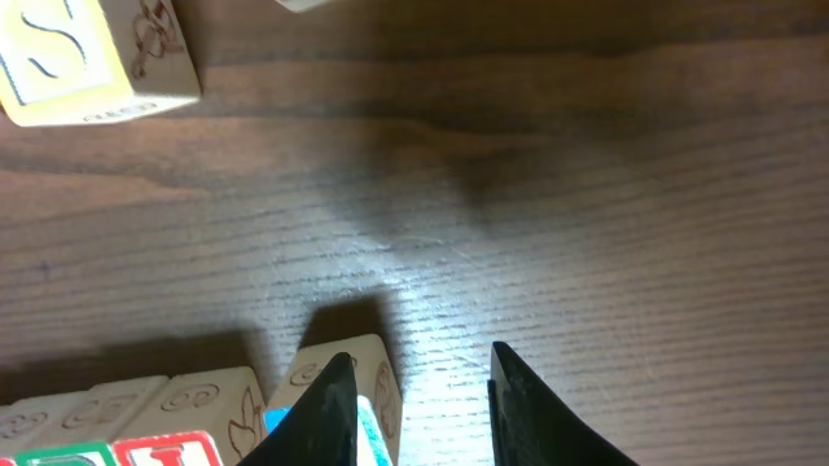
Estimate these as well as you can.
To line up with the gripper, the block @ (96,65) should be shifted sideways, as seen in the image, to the right.
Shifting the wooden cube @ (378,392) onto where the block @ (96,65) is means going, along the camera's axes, 6 centimeters to the left, 8 centimeters up and 3 centimeters back.
